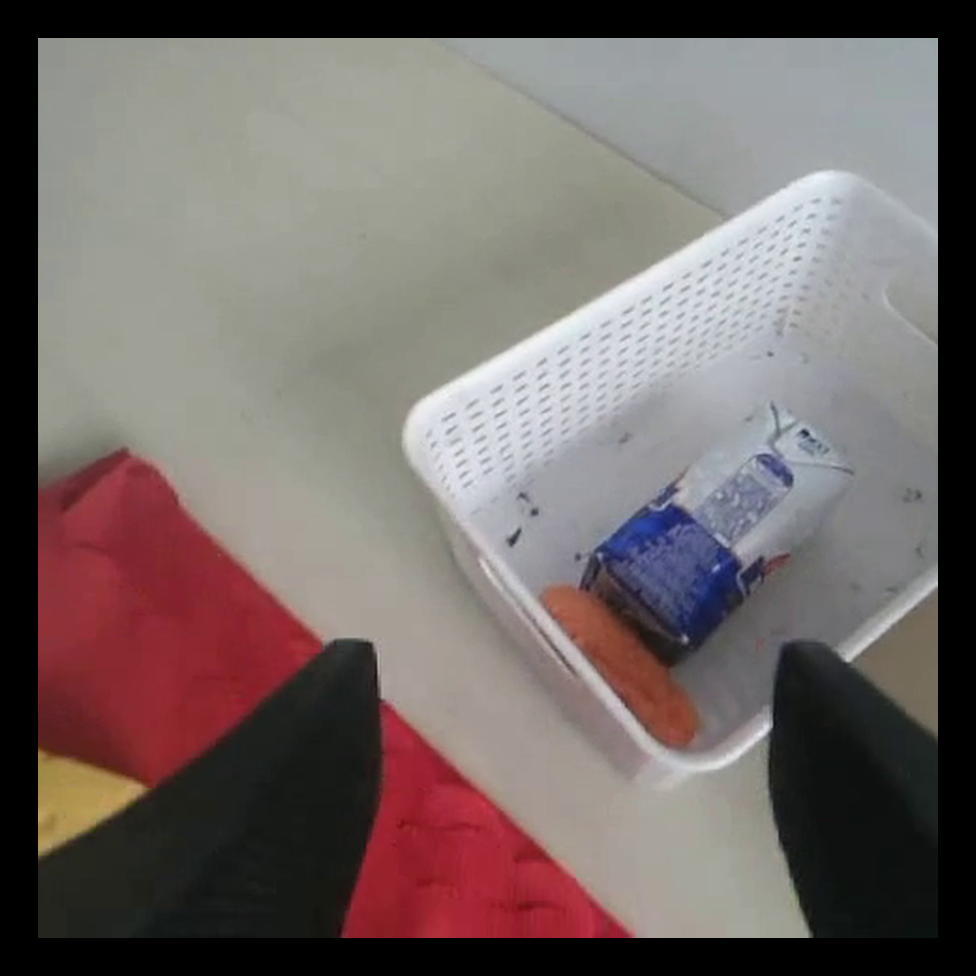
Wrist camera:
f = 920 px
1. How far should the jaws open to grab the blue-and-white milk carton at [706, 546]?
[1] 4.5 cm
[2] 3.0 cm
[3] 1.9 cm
[1]
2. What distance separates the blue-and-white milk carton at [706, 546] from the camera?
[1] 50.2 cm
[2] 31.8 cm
[2]
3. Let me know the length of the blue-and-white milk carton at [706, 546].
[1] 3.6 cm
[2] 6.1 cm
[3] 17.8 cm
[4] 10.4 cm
[4]
